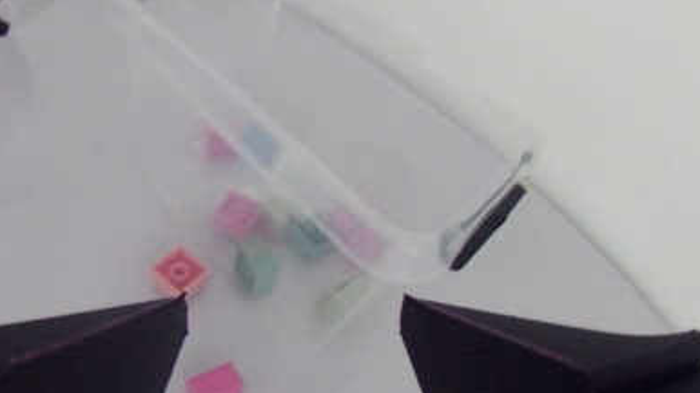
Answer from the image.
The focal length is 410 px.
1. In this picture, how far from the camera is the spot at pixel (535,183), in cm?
57.7 centimeters.
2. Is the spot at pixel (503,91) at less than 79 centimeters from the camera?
Yes.
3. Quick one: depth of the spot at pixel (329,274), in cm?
21.1 centimeters.
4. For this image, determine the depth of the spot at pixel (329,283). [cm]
21.5 centimeters.
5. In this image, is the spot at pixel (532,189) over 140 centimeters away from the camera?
No.
